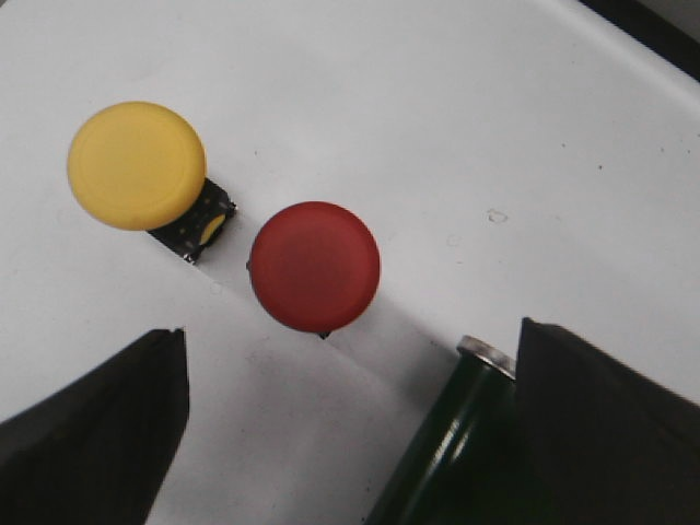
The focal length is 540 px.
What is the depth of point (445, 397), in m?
0.165
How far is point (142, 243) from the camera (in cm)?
22.3
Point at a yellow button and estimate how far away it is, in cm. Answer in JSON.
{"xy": [137, 163], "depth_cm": 15.6}
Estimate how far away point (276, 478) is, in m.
0.212
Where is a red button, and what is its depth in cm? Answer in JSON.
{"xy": [314, 254], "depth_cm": 15.6}
